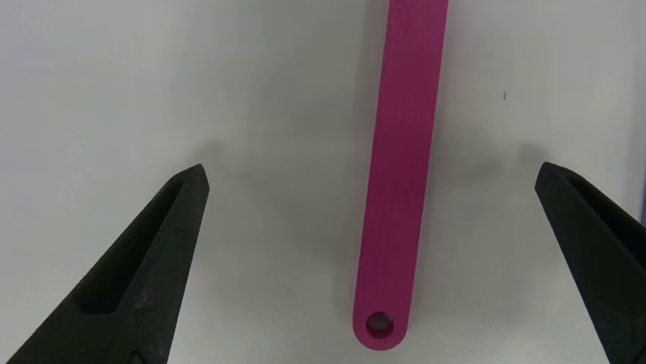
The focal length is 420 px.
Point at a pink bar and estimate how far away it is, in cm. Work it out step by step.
Location: (413, 52)
Endpoints: (372, 151), (428, 158)
Span in the image = sqrt((428 - 372)^2 + (158 - 151)^2) = 56 px
Physical span ≈ 1.7 cm
Distance = focal length * physical span / span in the image = 420 * 1.7 / 56 = 12.8 cm
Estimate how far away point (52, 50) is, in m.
0.14
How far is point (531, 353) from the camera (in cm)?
14.2
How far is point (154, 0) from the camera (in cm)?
14.1
